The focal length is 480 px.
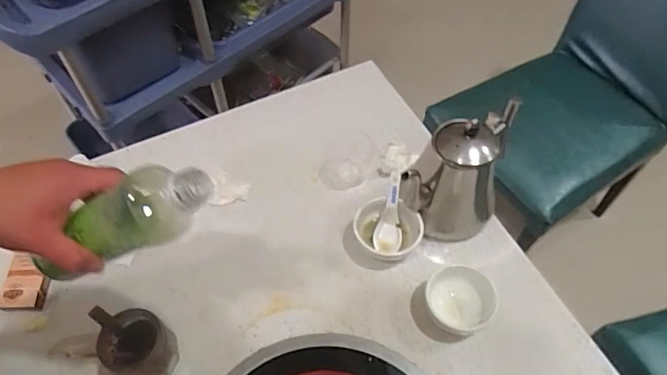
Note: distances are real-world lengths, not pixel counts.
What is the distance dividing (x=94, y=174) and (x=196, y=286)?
324 millimetres

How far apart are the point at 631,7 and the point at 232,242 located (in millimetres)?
1089

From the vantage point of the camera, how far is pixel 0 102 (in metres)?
1.977

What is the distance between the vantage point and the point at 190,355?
62.5 centimetres

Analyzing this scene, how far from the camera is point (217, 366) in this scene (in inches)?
24.40

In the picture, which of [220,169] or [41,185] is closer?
[41,185]

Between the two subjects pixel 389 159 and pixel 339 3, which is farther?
pixel 339 3

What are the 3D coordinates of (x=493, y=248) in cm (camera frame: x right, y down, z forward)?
(23.8, 9.3, 72.5)

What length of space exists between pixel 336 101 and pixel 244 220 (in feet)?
0.924

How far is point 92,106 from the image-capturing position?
40.35 inches

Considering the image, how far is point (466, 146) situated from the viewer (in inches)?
25.87

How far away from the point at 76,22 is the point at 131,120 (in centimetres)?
28.6

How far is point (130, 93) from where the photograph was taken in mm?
1112

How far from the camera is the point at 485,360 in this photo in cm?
64.1

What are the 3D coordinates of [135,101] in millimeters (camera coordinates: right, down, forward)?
(-476, -205, 1129)

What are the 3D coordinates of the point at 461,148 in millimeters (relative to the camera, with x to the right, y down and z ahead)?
(170, -51, 658)

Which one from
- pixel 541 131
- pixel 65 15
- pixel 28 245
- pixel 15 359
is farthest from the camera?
pixel 541 131

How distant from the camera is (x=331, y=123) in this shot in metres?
0.846

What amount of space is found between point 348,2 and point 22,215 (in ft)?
4.022

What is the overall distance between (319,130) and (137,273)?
38.3 centimetres

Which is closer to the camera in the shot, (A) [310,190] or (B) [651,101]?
(A) [310,190]

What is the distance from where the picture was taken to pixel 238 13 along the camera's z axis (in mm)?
1310

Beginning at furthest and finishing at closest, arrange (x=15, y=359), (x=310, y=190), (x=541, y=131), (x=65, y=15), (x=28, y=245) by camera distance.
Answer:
(x=541, y=131)
(x=65, y=15)
(x=310, y=190)
(x=15, y=359)
(x=28, y=245)
